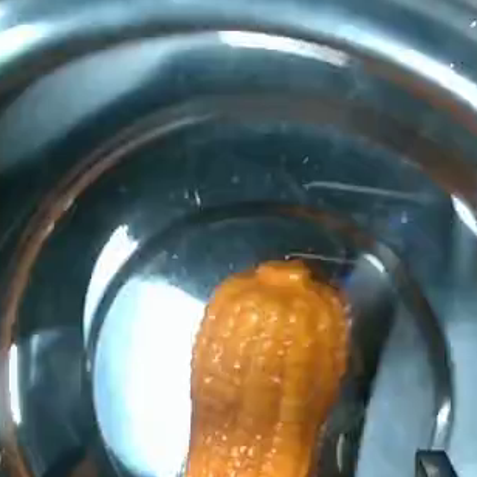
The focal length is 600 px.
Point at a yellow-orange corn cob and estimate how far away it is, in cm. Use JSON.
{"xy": [270, 349], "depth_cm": 16.9}
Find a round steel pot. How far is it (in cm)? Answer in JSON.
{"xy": [140, 107], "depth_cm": 19.8}
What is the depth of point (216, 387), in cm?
17.3
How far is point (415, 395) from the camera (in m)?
0.21
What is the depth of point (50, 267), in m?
0.22
